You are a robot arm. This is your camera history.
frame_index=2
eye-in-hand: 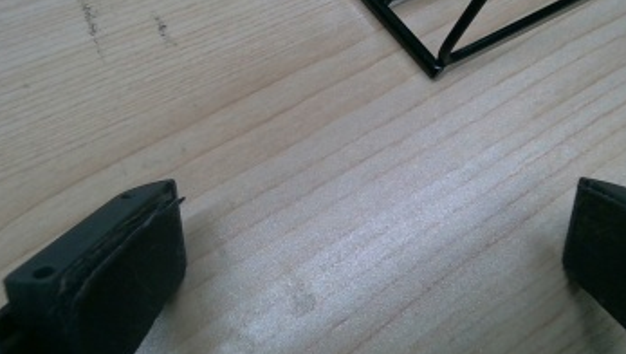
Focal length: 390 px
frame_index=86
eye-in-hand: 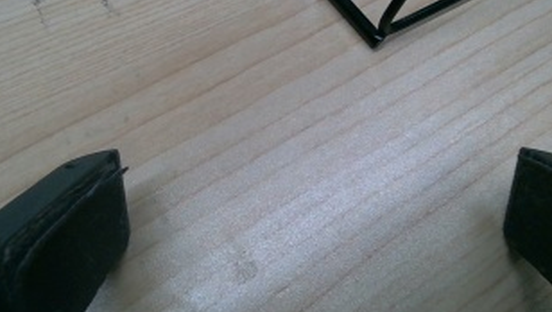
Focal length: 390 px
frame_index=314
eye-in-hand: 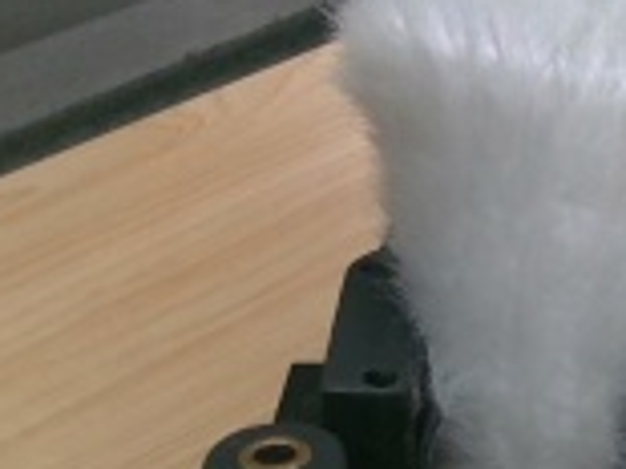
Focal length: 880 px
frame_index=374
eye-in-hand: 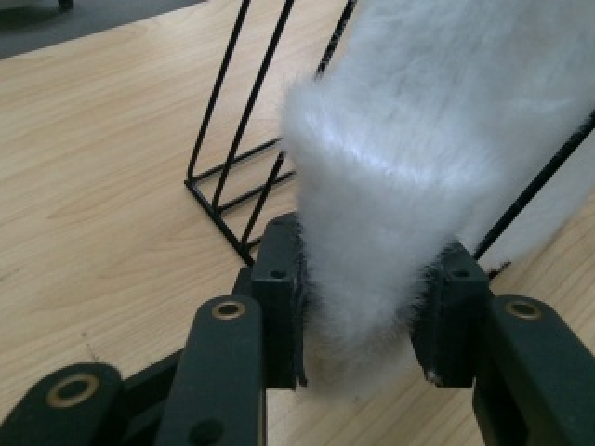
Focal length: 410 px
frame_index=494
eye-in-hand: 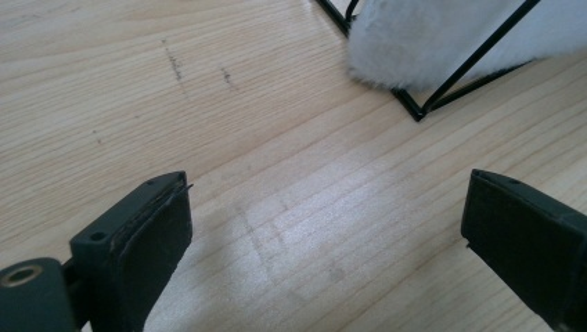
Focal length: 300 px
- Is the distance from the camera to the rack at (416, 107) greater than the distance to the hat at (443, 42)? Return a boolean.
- True
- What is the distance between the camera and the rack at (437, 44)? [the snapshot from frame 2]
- 12.7 cm.
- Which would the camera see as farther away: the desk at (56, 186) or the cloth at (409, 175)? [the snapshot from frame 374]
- The desk.
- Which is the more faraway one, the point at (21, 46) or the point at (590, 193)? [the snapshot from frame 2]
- The point at (21, 46).
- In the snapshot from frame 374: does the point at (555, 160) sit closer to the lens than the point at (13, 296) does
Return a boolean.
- True
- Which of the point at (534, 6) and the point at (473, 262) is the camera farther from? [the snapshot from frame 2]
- The point at (534, 6).
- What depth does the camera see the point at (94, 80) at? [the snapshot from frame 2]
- 12.8 cm.
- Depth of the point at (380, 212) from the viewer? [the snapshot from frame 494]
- 11.9 cm.
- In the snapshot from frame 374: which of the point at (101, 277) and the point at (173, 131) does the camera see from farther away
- The point at (173, 131).
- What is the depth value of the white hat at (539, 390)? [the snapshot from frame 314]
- 8.2 cm.
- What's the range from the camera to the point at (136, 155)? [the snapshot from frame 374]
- 27.1 cm.
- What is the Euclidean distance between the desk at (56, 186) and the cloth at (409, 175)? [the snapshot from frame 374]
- 24.6 cm.
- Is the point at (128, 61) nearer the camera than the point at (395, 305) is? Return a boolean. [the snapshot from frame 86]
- False
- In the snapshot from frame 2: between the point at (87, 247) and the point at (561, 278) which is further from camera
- The point at (561, 278).
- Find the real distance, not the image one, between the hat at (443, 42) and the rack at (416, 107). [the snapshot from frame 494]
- 3.1 cm.
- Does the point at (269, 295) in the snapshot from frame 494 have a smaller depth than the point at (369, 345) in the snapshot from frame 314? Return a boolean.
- False
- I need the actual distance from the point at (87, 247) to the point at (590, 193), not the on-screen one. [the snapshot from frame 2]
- 9.1 cm.
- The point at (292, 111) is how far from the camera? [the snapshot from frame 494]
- 13.9 cm.
